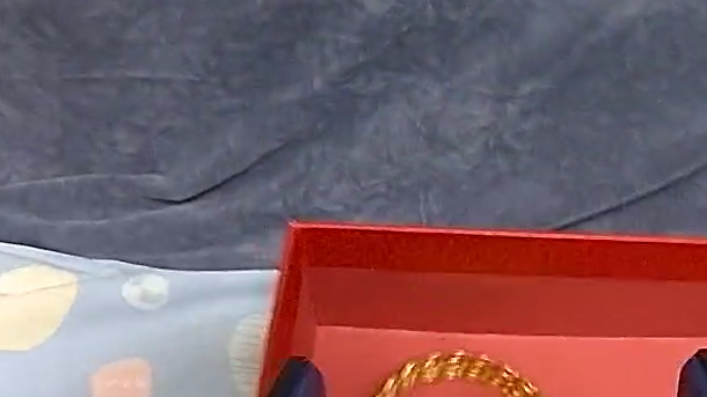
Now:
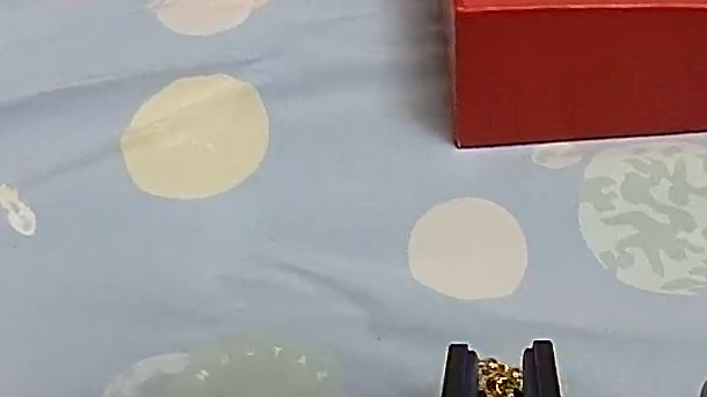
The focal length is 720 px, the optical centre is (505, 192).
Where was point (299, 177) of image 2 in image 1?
out of view
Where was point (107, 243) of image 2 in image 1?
out of view
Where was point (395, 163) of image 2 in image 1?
out of view
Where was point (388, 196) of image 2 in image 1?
out of view
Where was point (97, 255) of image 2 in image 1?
out of view
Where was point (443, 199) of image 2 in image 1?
out of view
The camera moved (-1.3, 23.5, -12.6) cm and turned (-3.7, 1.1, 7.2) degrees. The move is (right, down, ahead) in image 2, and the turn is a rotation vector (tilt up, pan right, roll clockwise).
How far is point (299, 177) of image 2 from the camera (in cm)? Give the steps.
Match in image 1: out of view, so can't triangulate
Depth: about 18.9 cm
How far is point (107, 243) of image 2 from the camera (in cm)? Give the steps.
Match in image 1: out of view, so can't triangulate
Depth: about 17.1 cm
